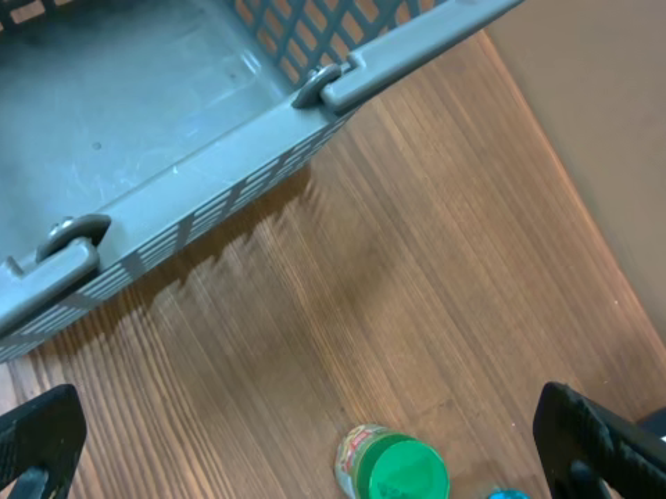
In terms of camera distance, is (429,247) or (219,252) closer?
(219,252)

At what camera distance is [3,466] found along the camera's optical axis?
0.226ft

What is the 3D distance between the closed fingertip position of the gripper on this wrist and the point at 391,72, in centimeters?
12.6

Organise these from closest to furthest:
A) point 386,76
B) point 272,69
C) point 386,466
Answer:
point 386,76
point 386,466
point 272,69

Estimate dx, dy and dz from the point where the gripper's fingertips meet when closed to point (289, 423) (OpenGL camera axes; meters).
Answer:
(-0.034, -0.121, -0.304)

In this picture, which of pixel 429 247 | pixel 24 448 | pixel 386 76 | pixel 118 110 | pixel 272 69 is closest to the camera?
pixel 24 448

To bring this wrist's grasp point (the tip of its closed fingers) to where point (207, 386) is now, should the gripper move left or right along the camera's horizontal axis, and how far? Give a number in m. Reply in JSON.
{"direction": "left", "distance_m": 0.104}

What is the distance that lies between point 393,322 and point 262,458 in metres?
0.17

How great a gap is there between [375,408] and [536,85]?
1.424 ft

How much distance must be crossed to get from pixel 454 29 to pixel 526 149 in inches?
16.64

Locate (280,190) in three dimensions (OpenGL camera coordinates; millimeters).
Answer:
(-52, 59, -448)

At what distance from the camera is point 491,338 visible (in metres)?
0.48

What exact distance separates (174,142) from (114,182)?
6.2 centimetres

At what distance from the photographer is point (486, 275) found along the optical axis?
19.62 inches

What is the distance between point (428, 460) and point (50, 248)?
312 mm

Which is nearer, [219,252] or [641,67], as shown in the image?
[219,252]

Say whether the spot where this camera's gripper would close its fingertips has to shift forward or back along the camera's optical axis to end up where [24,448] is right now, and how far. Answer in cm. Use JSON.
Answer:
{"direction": "back", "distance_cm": 2.1}

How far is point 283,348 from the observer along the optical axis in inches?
16.24

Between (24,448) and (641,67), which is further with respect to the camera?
(641,67)

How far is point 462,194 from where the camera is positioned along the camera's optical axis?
513 millimetres

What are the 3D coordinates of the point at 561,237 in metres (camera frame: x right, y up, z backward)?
(0.269, 0.014, -0.543)

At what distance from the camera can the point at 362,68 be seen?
0.16m

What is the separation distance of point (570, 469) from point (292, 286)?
0.35 metres

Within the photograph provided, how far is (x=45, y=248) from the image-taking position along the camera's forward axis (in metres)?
0.12

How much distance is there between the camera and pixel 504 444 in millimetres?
459

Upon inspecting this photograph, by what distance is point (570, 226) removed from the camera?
0.55 m

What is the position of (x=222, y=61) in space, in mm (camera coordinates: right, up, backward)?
(-106, 181, -427)
